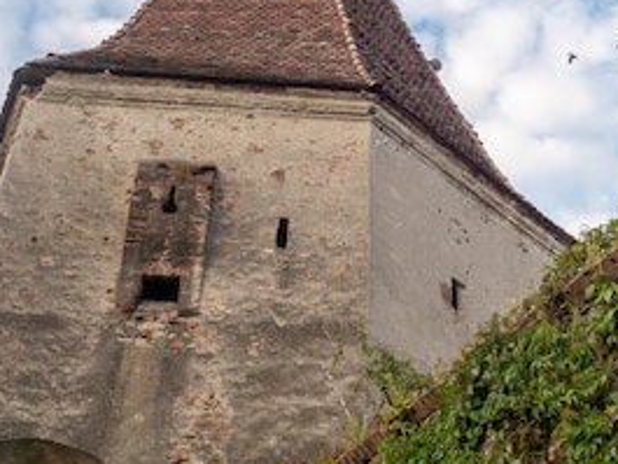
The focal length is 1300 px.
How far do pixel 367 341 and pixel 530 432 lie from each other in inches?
174

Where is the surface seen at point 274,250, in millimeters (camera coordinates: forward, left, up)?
(11198, 298, -159)

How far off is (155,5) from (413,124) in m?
3.41

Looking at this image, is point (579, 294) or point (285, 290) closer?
point (579, 294)

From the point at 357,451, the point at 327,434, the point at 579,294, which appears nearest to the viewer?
the point at 579,294

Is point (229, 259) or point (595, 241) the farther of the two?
point (229, 259)

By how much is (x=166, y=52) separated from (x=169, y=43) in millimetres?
294

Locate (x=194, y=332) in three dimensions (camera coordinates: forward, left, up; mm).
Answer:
(10695, 926, -815)

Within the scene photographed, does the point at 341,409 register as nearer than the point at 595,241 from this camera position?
No

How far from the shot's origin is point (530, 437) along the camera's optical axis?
20.9ft

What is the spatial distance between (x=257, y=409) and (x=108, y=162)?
9.44 feet

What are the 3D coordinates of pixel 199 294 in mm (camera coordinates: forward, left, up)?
(10904, 907, -522)

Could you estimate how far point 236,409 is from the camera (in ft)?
33.8

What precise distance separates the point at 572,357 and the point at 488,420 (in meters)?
0.66

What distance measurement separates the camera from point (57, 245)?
11.2 m

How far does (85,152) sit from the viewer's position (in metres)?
11.9

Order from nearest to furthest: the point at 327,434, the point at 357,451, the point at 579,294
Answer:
the point at 579,294, the point at 357,451, the point at 327,434

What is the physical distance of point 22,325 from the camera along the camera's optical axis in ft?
35.1

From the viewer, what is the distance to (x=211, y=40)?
13186 millimetres

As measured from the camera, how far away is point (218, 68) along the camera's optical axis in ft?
40.5

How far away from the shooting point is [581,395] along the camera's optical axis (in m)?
6.13

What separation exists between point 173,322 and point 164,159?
175cm

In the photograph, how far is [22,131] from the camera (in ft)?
39.4
